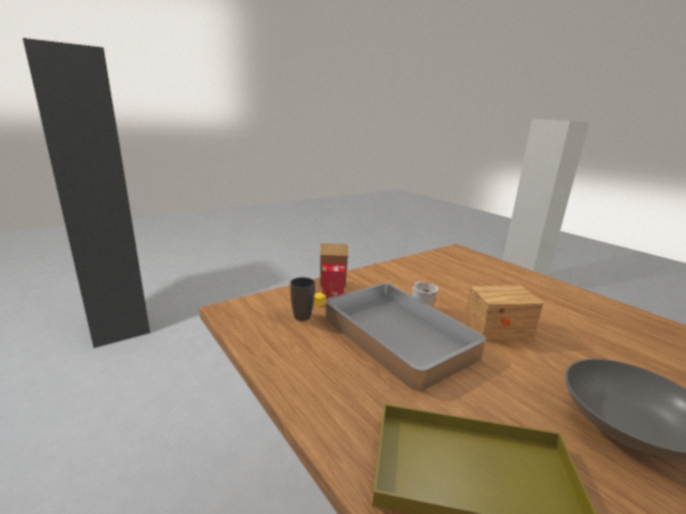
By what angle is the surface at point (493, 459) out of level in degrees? 0
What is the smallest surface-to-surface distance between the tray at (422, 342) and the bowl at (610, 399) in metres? 0.129
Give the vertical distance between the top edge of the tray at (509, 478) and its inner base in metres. 0.020
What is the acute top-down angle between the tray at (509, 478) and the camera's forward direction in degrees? 80
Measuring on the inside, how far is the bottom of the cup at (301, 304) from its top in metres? 0.079
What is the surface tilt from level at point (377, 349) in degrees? 89
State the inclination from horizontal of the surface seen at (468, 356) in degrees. 89
